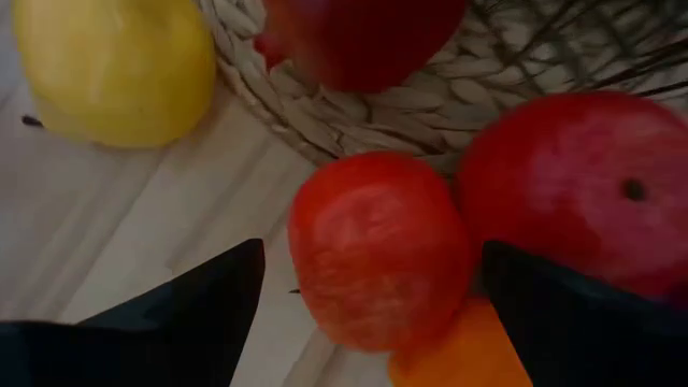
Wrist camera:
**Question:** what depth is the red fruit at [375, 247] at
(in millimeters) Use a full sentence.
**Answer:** Relative to the camera, the red fruit at [375, 247] sits at a depth of 110mm.

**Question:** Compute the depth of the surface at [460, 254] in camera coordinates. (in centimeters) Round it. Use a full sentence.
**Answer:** The z-distance from the camera to the surface at [460, 254] is 12cm.

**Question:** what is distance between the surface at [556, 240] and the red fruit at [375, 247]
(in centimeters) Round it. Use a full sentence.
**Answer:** The vector from the surface at [556, 240] to the red fruit at [375, 247] has a length of 5cm.

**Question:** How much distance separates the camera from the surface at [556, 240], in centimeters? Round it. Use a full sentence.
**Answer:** The distance between the lens and the surface at [556, 240] is 10cm.

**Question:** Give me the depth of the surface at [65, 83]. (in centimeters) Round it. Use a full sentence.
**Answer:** From the lens, the surface at [65, 83] is about 12cm away.

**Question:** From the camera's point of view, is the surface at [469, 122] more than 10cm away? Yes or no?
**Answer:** Yes

